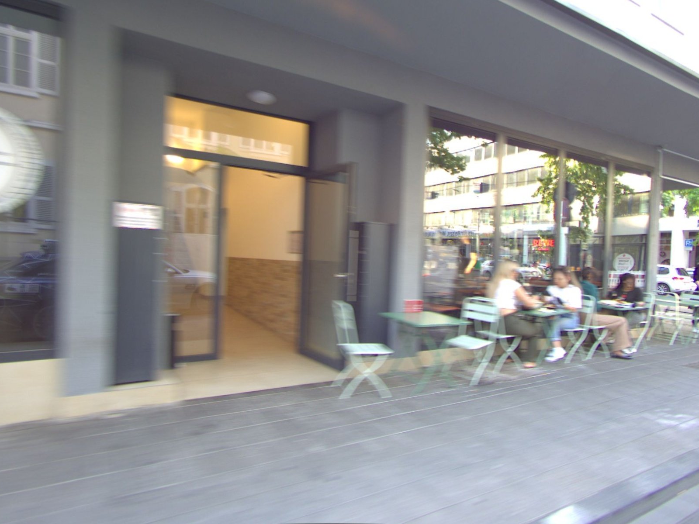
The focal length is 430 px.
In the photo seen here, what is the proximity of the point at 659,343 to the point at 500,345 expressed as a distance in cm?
419

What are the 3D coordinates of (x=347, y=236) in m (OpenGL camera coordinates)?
(-0.02, 0.29, -4.96)

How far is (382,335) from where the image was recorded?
203 inches

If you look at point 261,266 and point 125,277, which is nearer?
point 125,277

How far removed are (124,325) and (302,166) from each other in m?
3.15

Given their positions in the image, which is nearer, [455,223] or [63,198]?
[63,198]

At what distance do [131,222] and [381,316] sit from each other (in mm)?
2663

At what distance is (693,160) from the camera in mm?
9254

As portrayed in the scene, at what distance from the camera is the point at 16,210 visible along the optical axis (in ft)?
10.6

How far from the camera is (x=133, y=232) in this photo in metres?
3.72

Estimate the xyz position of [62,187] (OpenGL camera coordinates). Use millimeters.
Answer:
(-2247, 556, -3295)

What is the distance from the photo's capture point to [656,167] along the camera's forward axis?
27.8ft

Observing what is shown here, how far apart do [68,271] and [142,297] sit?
0.62 m

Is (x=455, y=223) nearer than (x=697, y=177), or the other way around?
(x=697, y=177)

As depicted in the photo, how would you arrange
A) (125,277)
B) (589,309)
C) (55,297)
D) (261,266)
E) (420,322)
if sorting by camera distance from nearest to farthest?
(55,297) → (125,277) → (420,322) → (589,309) → (261,266)

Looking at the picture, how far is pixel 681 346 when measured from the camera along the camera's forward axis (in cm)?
741

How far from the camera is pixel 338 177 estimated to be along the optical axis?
17.2 ft

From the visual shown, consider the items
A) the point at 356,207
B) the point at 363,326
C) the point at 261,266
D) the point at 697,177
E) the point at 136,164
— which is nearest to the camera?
the point at 136,164

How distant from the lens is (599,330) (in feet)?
21.7

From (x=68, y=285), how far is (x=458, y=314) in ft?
13.9

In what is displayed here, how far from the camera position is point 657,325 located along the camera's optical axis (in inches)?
383

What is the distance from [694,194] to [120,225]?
28.9m

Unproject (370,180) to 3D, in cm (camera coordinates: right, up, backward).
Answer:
(27, 100, -554)
